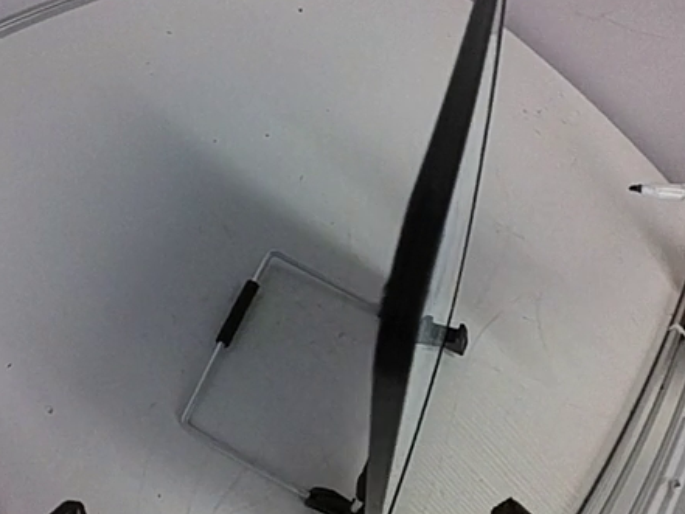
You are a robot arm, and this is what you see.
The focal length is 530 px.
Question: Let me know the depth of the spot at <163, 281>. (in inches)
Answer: Roughly 14.6 inches

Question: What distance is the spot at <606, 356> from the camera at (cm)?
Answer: Roughly 47.0 centimeters

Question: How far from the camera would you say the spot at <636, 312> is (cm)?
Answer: Roughly 51.4 centimeters

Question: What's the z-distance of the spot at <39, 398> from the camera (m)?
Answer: Roughly 0.299 meters

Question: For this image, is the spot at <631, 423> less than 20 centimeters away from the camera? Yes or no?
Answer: No

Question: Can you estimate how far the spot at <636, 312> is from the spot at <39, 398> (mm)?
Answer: Roughly 561 millimeters

